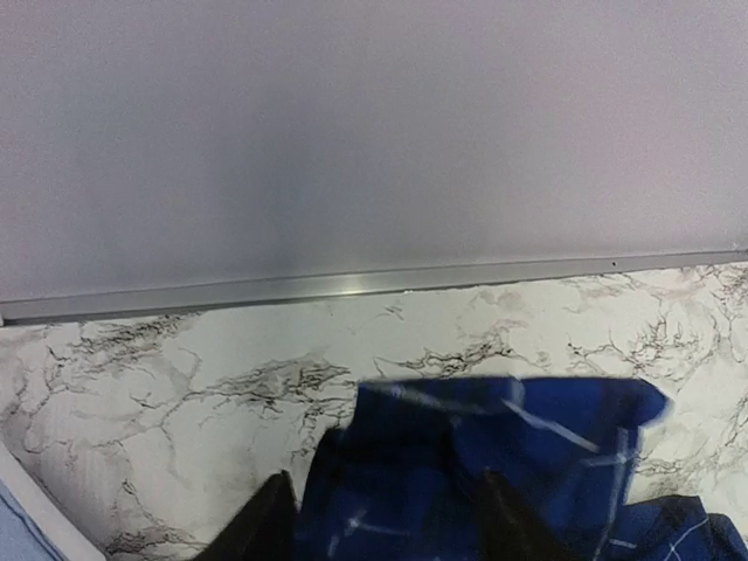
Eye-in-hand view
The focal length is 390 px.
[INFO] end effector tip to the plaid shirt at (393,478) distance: 17.7 cm
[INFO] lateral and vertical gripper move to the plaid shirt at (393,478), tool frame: right by 0.7 cm and down by 13.7 cm
